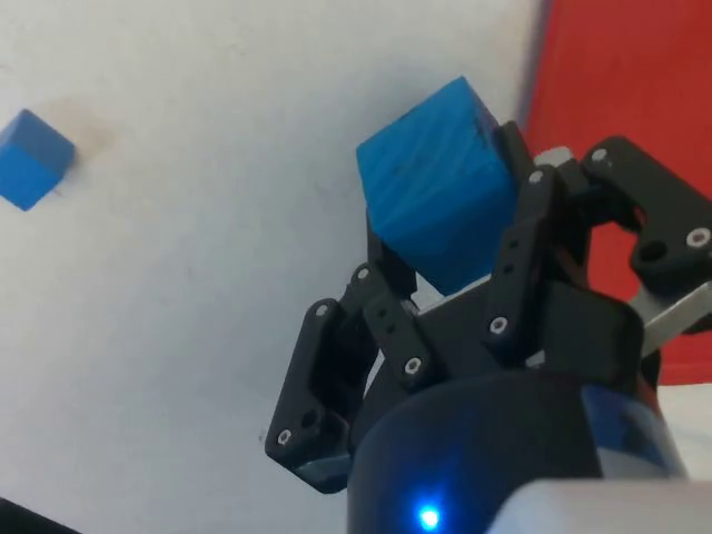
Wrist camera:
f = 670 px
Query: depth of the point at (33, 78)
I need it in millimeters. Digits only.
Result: 310
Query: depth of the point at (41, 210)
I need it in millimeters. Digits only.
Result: 362
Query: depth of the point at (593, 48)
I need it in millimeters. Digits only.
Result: 307
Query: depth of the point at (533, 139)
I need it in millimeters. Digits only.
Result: 339
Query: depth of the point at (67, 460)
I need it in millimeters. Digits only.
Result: 531
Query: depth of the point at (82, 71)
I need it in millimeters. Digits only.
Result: 308
